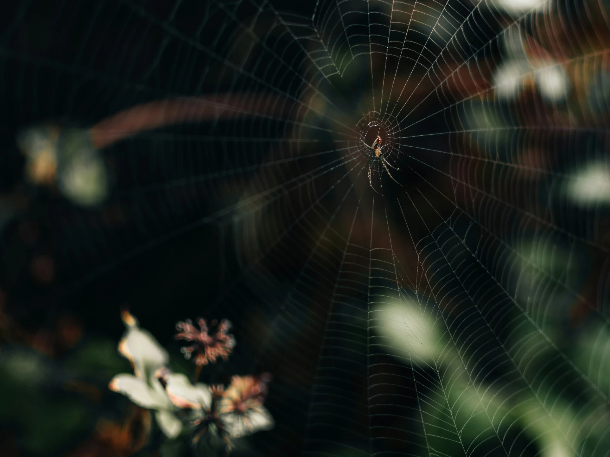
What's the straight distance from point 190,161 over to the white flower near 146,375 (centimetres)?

8.6

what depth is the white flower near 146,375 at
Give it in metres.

0.178

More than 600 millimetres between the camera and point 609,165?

no

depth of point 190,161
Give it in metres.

0.239

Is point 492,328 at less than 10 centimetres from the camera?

no

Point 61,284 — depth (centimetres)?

17.9

